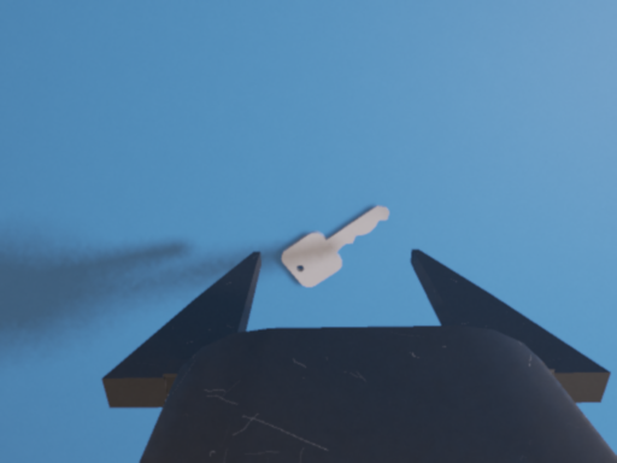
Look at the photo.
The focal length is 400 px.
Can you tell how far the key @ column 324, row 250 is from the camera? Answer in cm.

about 19.6 centimeters

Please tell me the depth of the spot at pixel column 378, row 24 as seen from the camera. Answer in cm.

about 16.1 centimeters

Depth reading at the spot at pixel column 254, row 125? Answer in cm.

about 17.7 centimeters

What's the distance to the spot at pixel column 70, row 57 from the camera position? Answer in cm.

about 16.8 centimeters

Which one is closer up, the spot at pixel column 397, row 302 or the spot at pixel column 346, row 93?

the spot at pixel column 346, row 93

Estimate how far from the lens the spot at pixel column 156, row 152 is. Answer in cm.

about 18.3 centimeters

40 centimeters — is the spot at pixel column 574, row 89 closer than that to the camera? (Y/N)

Y

